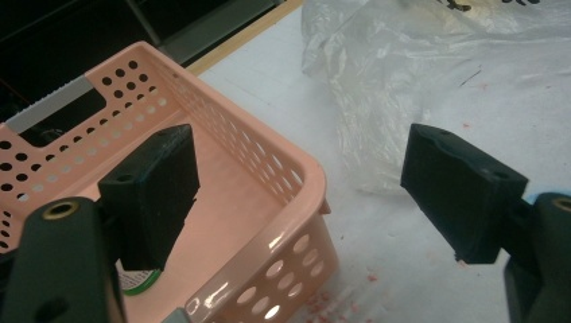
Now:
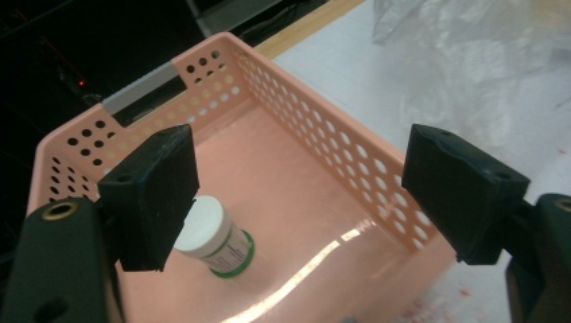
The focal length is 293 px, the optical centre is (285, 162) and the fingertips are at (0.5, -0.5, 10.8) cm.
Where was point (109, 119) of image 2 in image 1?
[16, 138]
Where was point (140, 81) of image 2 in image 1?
[49, 96]
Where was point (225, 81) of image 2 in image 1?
[148, 92]
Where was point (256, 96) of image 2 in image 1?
[182, 105]
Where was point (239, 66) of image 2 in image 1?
[160, 76]
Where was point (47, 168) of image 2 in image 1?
out of view
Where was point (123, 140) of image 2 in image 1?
[37, 162]
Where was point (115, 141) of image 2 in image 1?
[27, 164]
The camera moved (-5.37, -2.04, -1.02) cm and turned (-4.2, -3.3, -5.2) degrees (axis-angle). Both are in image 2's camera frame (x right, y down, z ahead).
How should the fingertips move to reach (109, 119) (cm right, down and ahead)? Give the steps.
In image 1: (16, 138)
Lens distortion: small
With the camera's turn undone = (16, 138) rotated by (4.2, 3.3, 5.2) degrees = (47, 95)
Parallax in x = 47 - 109 = -62 px
Pixels from centre = 47 - 285 = -238 px
Depth = (focal length · move right - pixels from centre · move ahead) / parallax = (293 · (-5.37) - (-238) · (-1.02)) / (-62) = (-1573.41 - 242.76) / (-62) = -1816.17 / (-62) = 29.3 cm
Right of the camera ≈ -17.8 cm
Down from the camera ≈ -4.3 cm
Offset = (right, down, depth) - fingertips = (-17.8, -4.3, 29.3) - (0.5, -0.5, 10.8) = (-18.3, -3.8, 18.5) cm
Would the fingertips close on that exact spot? no
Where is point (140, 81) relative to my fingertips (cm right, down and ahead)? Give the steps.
In image 1: (49, 96)
Lens distortion: small
With the camera's turn undone = (49, 96) rotated by (4.2, 3.3, 5.2) degrees = (79, 56)
Parallax in x = 79 - 140 = -61 px
Pixels from centre = 79 - 285 = -206 px
Depth = (focal length · move right - pixels from centre · move ahead) / parallax = (293 · (-5.37) - (-206) · (-1.02)) / (-61) = (-1573.41 - 210.12) / (-61) = -1783.53 / (-61) = 29.2 cm
Right of the camera ≈ -14.6 cm
Down from the camera ≈ -8.1 cm
Offset = (right, down, depth) - fingertips = (-14.6, -8.1, 29.2) - (0.5, -0.5, 10.8) = (-15.1, -7.6, 18.4) cm
Would the fingertips close on that exact spot? no
